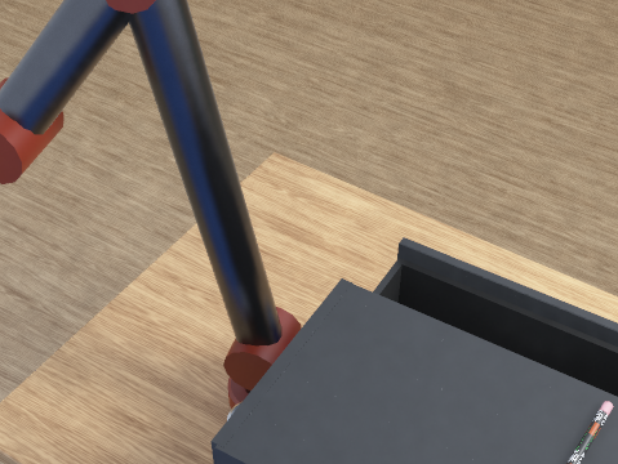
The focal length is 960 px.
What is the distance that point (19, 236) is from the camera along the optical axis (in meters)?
2.72

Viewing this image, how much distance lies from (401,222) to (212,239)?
0.52m

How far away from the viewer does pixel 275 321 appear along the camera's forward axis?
111.9 cm

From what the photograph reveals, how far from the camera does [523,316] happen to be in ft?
3.34

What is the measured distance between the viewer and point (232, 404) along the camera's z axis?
3.925ft

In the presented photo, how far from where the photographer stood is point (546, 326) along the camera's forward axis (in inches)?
39.69

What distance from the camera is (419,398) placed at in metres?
0.89

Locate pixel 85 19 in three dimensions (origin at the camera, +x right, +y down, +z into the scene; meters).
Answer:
(-0.194, -0.185, 0.851)

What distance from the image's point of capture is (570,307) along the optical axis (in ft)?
3.26

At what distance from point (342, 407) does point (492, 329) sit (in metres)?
0.25

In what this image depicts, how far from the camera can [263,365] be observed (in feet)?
3.67

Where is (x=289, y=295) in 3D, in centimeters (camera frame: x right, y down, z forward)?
(-2.7, 9.1, 136.3)
